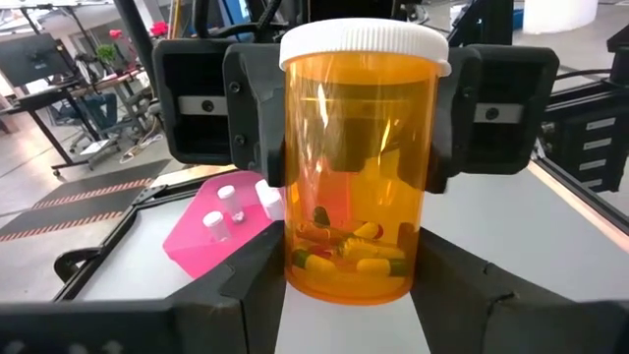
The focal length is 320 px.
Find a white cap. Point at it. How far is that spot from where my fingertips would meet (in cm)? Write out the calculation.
Where the fingertips would meet: at (346, 235), depth ≈ 11.0 cm
White cap: at (341, 34), depth ≈ 7.3 cm
Forward = object depth - fingertip depth = 7.3 - 11.0 = -3.7 cm
Right of the fingertips ≈ -0.5 cm
Down from the fingertips ≈ -5.2 cm
Total distance = √(forward² + right² + down²) = √((-3.7)² + (-0.5)² + (-5.2)²) = 6.4 cm
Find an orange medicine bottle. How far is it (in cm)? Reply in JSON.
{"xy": [364, 65], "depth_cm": 7.3}
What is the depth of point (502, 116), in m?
0.150
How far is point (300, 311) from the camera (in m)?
0.355
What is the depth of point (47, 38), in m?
3.232
